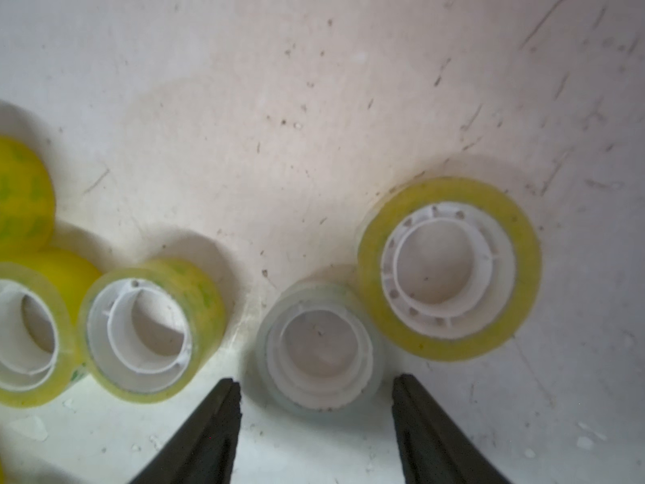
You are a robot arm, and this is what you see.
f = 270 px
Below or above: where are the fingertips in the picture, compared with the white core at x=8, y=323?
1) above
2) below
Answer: 2)
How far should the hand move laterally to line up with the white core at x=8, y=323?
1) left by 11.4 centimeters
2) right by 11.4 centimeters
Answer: 1)
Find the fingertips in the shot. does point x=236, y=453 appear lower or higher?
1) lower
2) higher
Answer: 1)
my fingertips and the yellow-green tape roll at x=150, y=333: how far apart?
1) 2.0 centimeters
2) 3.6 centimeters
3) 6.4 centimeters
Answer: 3)
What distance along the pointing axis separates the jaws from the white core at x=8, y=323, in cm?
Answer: 1.3 centimeters.
